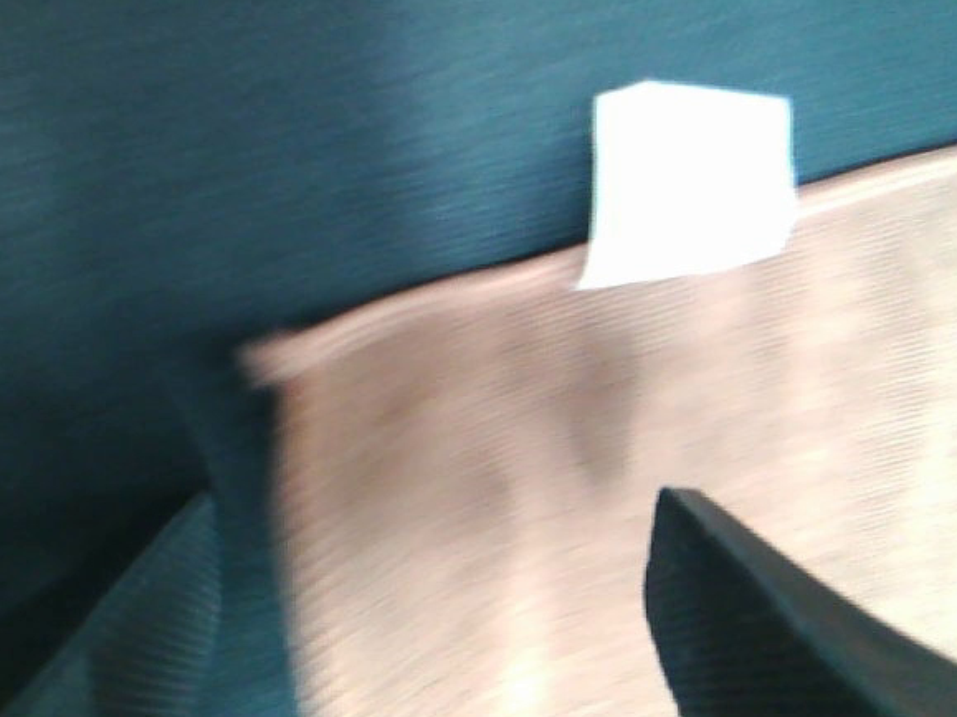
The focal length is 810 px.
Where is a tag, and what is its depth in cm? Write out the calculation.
Pixel: (686, 182)
Opposite edges: (686, 85), (686, 276)
Apparent span = 276 - 85 = 191 px
Actual span ≈ 3.0 cm
Distance from the camera = focal length * actual span / apparent span = 810 * 3.0 / 191 = 12.7 cm
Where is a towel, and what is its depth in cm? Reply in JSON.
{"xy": [569, 422], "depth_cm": 13.4}
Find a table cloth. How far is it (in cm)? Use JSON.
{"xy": [238, 137], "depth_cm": 10.9}
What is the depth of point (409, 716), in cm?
13.6
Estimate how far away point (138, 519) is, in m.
0.102
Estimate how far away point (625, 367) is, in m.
0.134
